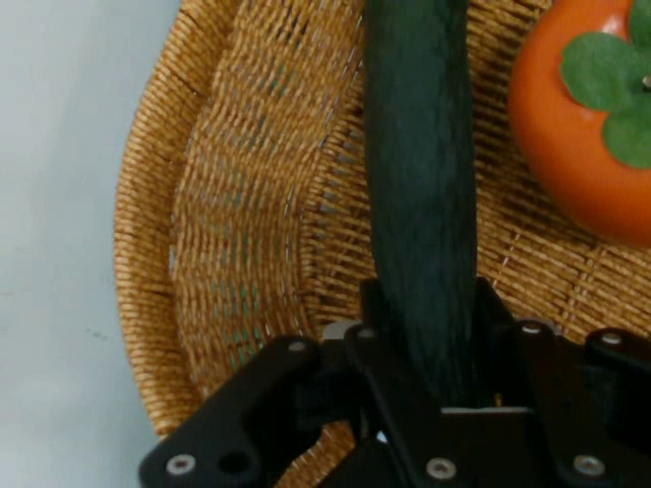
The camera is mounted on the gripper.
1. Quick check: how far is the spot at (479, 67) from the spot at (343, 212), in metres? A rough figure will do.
About 0.08 m, straight-line.
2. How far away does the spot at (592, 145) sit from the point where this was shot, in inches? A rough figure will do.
7 in from the camera.
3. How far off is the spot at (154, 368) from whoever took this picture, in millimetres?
About 215 mm from the camera.
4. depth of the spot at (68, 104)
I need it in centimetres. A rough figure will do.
About 35 cm.
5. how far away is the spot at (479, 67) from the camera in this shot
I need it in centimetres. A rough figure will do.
25 cm, roughly.
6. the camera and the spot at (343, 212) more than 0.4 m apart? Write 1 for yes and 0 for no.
0
